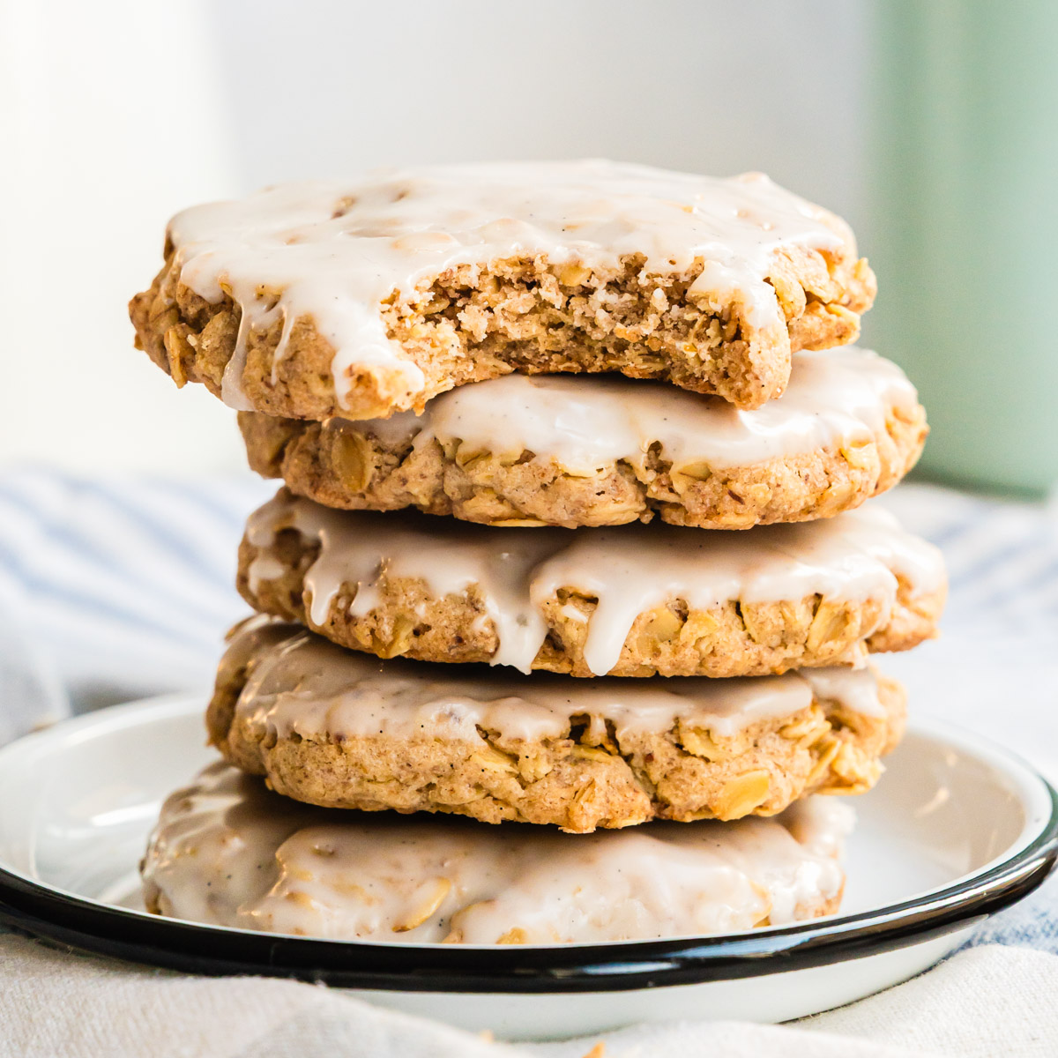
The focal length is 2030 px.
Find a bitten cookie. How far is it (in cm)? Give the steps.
Pixel: (499, 287)
Endpoints: (134, 303), (869, 271)
Apparent span = √((869 - 134)² + (303 - 271)²) = 736 px
True span ≈ 7.7 cm
Distance = focal length × true span / apparent span = 2030 × 7.7 / 736 = 21.2 cm
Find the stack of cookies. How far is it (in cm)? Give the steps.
Pixel: (538, 555)
Endpoints: (512, 936), (569, 168)
Apparent span = √((569 - 512)² + (936 - 168)²) = 770 px
True span ≈ 8.4 cm
Distance = focal length × true span / apparent span = 2030 × 8.4 / 770 = 22.1 cm
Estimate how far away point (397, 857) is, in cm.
22.4
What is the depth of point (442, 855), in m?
0.224
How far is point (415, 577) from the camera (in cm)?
22.0
